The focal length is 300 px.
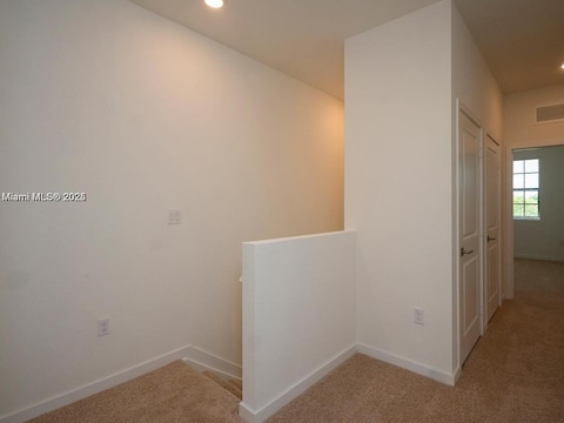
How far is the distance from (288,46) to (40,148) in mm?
2094

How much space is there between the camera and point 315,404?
194 centimetres

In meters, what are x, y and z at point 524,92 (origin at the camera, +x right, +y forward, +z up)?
(3.17, 3.55, 1.56)

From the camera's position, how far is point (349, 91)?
2581 millimetres

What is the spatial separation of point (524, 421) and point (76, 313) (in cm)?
278

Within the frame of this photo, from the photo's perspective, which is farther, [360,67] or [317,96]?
[317,96]

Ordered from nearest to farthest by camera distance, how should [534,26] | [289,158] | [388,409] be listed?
[388,409], [534,26], [289,158]

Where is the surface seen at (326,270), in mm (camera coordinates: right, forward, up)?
(349, 2285, -445)

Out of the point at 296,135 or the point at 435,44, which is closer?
the point at 435,44

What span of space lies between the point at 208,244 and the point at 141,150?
0.94 meters

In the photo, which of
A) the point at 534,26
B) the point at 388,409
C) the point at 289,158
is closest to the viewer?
the point at 388,409

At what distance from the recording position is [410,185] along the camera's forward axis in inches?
86.7

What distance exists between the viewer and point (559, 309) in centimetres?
327

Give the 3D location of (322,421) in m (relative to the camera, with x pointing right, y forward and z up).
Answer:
(0.25, 1.79, -1.21)

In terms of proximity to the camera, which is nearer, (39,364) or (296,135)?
(39,364)

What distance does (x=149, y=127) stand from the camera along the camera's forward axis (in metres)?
2.37

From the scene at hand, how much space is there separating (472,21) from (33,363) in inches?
152

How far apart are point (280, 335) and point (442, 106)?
6.30ft

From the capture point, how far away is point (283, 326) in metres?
1.97

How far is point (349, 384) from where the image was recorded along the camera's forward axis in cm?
212

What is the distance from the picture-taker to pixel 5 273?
1.87m

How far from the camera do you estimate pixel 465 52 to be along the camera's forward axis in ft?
7.48

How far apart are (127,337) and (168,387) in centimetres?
45
